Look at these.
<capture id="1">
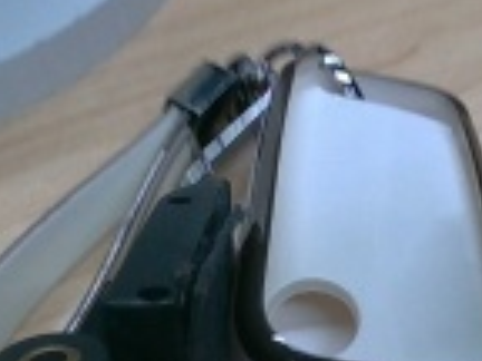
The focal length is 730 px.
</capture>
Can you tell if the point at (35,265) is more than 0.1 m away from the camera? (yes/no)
yes

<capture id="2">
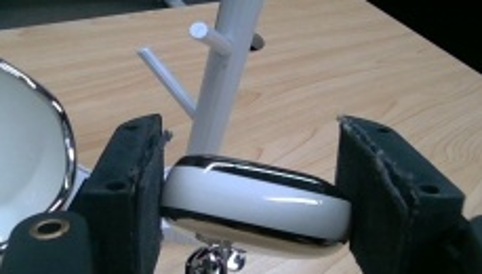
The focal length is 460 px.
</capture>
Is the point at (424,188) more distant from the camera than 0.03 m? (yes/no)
yes

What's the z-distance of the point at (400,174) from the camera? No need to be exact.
0.08 m

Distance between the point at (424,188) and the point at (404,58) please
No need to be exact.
0.52 m

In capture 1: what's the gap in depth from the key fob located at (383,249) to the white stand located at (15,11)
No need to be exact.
0.07 m

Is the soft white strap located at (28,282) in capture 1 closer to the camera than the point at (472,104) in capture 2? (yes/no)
yes

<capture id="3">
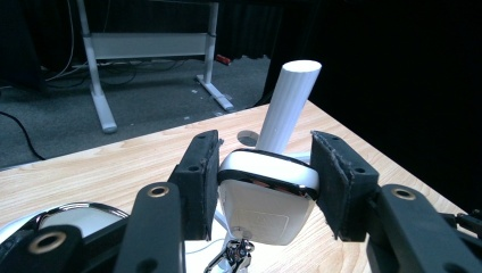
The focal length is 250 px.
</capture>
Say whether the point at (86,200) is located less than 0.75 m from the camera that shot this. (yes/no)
yes

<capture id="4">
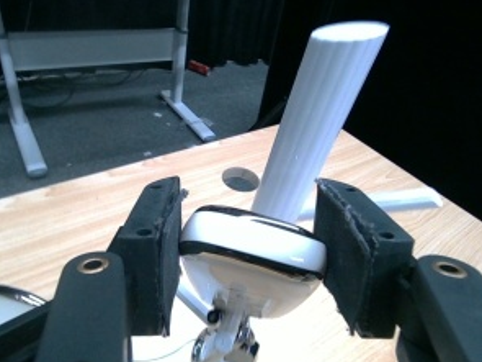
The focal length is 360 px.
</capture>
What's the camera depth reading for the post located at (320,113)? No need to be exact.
0.11 m

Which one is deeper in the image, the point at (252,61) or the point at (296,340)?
the point at (252,61)

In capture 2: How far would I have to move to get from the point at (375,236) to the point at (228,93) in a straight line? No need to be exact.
0.15 m

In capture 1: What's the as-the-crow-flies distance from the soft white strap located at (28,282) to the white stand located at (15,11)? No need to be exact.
0.06 m

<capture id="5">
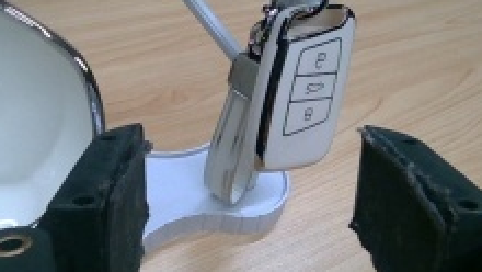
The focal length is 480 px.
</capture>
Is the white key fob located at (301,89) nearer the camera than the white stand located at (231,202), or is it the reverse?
the white key fob

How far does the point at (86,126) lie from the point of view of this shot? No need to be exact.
0.20 m

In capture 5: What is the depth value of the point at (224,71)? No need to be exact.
0.36 m

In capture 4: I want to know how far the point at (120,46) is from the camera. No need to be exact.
1.53 m

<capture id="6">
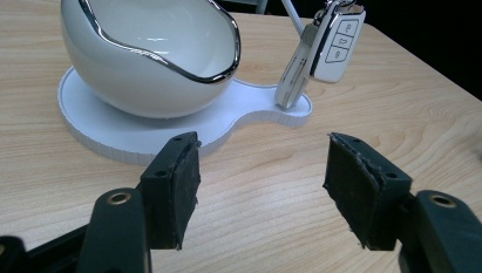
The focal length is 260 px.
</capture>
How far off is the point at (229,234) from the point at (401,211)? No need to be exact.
0.14 m

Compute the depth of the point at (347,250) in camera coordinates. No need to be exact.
0.20 m

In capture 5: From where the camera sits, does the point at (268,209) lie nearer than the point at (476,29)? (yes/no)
yes

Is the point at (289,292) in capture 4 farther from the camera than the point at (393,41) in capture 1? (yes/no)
no

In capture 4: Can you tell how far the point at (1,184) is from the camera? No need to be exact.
1.20 m

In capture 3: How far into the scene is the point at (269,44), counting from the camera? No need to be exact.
2.63 m

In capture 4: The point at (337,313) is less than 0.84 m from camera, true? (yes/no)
yes

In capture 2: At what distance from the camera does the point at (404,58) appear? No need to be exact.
0.56 m

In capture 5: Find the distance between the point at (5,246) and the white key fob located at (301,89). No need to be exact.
0.14 m

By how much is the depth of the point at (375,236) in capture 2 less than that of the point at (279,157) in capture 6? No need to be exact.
0.17 m

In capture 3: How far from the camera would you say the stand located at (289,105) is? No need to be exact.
0.14 m

